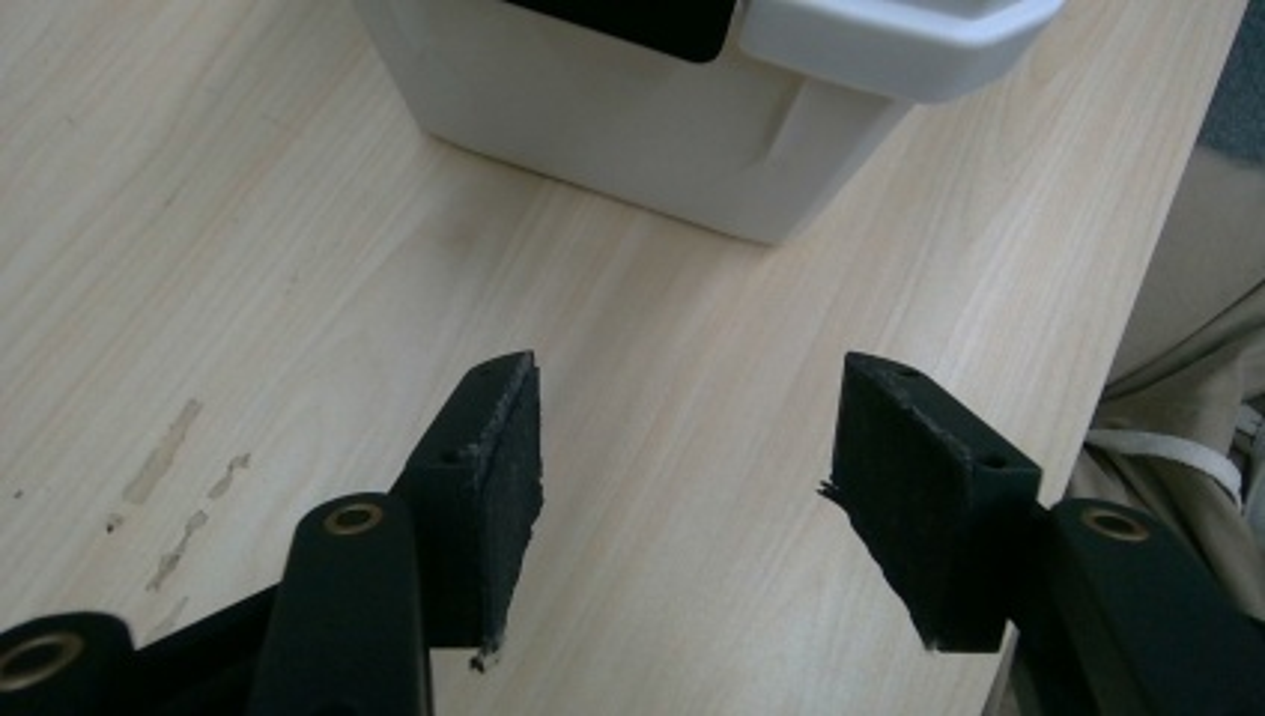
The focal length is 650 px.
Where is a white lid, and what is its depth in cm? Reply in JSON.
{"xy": [920, 52], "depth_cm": 11.9}
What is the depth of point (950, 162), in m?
0.262
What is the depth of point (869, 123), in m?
0.155
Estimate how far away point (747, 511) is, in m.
0.229
